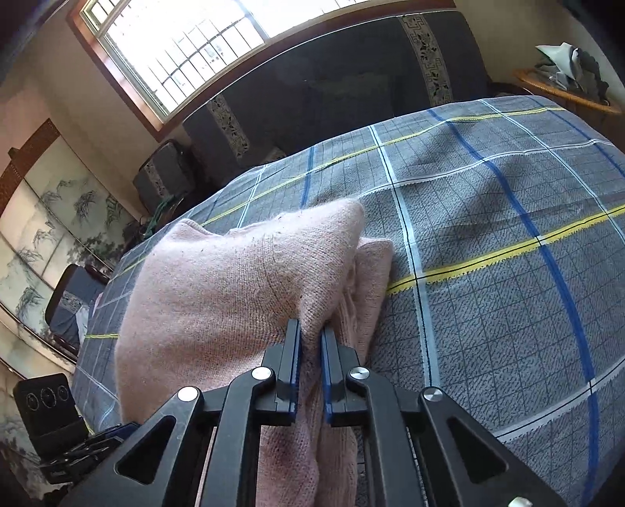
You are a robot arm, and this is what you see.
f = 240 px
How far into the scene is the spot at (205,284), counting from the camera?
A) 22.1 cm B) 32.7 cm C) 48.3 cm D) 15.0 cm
D
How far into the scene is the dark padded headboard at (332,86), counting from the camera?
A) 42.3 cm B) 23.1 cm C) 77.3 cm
C
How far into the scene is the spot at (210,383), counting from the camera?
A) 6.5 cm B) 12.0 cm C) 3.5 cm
B
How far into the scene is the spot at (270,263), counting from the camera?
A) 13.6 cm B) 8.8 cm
A
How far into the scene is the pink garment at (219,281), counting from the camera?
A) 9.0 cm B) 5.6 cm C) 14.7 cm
C
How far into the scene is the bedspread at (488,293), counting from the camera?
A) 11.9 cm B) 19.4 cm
A
